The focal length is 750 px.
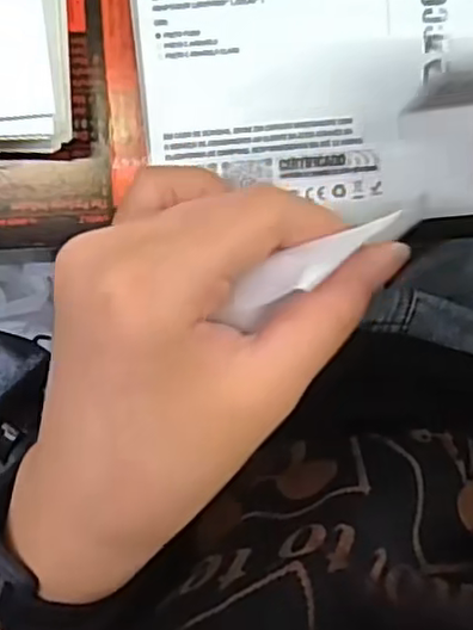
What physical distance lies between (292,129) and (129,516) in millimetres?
133

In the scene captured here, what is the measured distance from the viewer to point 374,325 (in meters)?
0.416

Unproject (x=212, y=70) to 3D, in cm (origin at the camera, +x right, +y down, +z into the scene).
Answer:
(-0.8, -7.9, 23.8)

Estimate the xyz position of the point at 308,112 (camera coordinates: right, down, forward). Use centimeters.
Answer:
(2.4, -6.7, 24.3)

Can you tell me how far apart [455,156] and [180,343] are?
0.132 m

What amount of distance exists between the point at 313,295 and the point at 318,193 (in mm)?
76

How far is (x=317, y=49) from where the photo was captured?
0.239 m

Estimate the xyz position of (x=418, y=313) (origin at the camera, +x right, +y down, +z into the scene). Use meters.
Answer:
(0.100, -0.001, 0.416)

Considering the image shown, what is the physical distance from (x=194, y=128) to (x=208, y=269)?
9.2 cm

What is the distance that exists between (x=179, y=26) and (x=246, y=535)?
162 millimetres

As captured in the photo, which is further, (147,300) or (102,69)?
(102,69)

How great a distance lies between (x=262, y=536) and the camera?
0.763 ft

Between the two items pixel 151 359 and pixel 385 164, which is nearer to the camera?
pixel 151 359

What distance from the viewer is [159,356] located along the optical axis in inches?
6.48

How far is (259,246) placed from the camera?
0.563 feet

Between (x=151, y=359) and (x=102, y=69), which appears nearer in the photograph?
(x=151, y=359)

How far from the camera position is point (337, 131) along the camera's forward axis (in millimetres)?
245

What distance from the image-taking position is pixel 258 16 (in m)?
0.236

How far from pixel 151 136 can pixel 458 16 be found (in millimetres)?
108

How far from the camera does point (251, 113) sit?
0.241 meters

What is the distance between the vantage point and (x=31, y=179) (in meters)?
0.253
